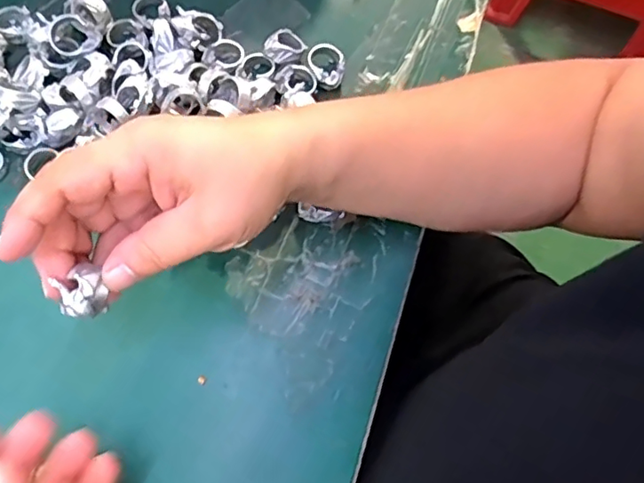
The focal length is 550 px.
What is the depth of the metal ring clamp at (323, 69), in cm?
36.1
